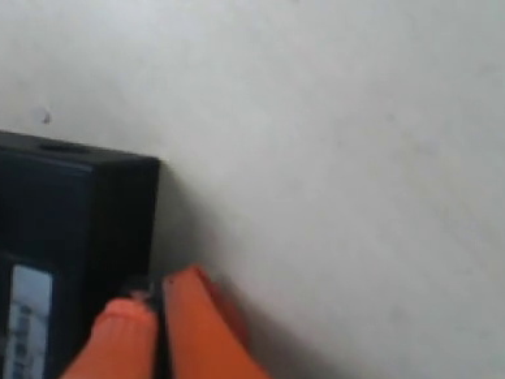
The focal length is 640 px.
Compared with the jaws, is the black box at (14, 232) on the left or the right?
Left.
